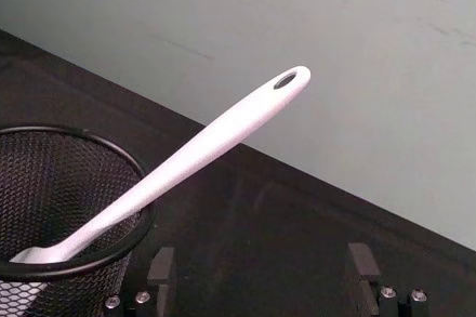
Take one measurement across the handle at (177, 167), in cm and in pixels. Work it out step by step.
Real span ~ 13.2 cm
Opposite edges: (60, 255), (309, 69)
Span in pixels = sqrt((309 - 60)**2 + (255 - 69)**2) = 311 px
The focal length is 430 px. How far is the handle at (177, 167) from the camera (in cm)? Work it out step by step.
Depth = focal length * real span / span in pixels = 430 * 13.2 / 311 = 18.3 cm
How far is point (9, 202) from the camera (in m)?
0.206
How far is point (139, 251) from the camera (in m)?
0.293
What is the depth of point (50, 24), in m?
0.834
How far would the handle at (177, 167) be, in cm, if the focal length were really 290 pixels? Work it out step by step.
Depth = focal length * real span / span in pixels = 290 * 13.2 / 311 = 12.3 cm
